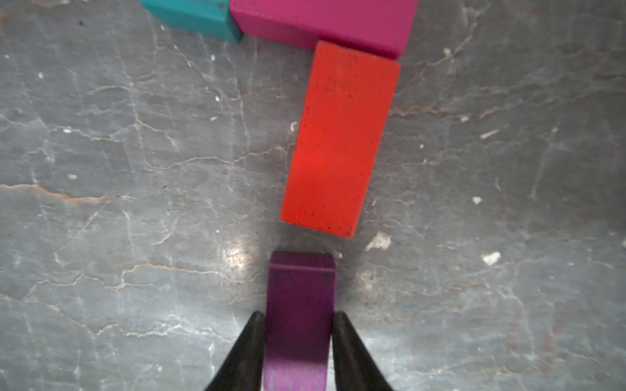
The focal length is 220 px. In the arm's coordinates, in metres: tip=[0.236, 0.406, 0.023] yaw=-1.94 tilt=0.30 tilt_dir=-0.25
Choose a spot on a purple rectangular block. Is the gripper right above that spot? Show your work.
Purple rectangular block: at (299, 287)
Where the gripper would land: (305, 321)
Gap right in the picture: about -0.002 m
Gap up in the picture: about 0.019 m
Picture right, in the arm's axes = (cos(yaw), sin(yaw)) = (cos(-1.94), sin(-1.94)) = (-0.361, -0.933)
Picture up, in the arm's axes = (-sin(yaw), cos(yaw)) = (0.933, -0.361)
Move = gap right * picture right + gap up * picture up = -0.002 * (-0.361, -0.933) + 0.019 * (0.933, -0.361) = (0.018, -0.005) m
Target = tip + move = (0.236, 0.406) + (0.018, -0.005) = (0.254, 0.401) m
Distance to move = sqrt(0.018^2 + (-0.005)^2) = 0.019 m
Lined up (within 0.02 m)? 0.019 < 0.02, so yes
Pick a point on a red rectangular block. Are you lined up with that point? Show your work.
Red rectangular block: at (338, 138)
Where the gripper would land: (305, 321)
Gap right in the picture: about 0.012 m
Gap up in the picture: about 0.072 m
Picture right, in the arm's axes = (cos(yaw), sin(yaw)) = (cos(-1.94), sin(-1.94)) = (-0.361, -0.933)
Picture up, in the arm's axes = (-sin(yaw), cos(yaw)) = (0.933, -0.361)
Move = gap right * picture right + gap up * picture up = 0.012 * (-0.361, -0.933) + 0.072 * (0.933, -0.361) = (0.063, -0.037) m
Target = tip + move = (0.236, 0.406) + (0.063, -0.037) = (0.299, 0.369) m
Distance to move = sqrt(0.063^2 + (-0.037)^2) = 0.073 m
Lined up (within 0.02 m)? 0.073 >= 0.02, so no
